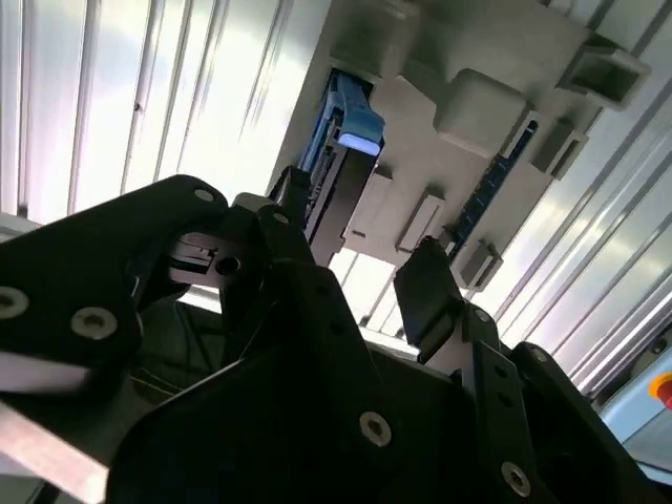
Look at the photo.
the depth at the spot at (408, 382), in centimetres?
I'd estimate 9 cm.

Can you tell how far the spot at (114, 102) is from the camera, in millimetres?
Estimated at 309 mm.

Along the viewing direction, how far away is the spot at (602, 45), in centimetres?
Its depth is about 29 cm.

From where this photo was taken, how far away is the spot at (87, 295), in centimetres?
It's roughly 6 cm from the lens.

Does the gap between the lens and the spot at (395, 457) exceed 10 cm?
No

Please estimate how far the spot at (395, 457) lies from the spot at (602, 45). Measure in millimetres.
About 335 mm apart.

